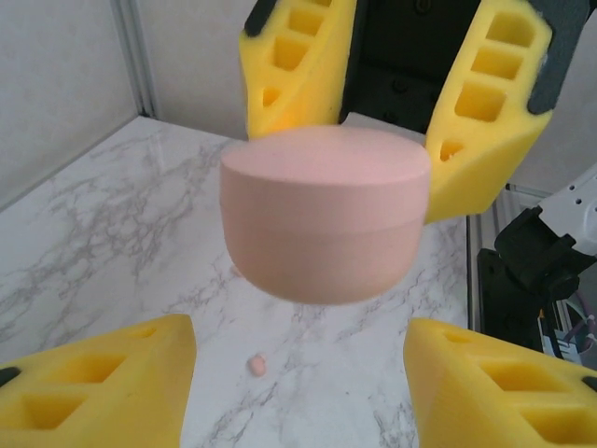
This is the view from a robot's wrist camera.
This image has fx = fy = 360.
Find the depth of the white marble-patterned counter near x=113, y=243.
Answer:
530 mm
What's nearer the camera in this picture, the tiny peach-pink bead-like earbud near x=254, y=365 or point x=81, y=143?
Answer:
the tiny peach-pink bead-like earbud near x=254, y=365
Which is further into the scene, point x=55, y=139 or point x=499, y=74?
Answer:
point x=55, y=139
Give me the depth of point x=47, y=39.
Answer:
590 mm
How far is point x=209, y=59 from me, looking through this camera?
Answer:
744 mm
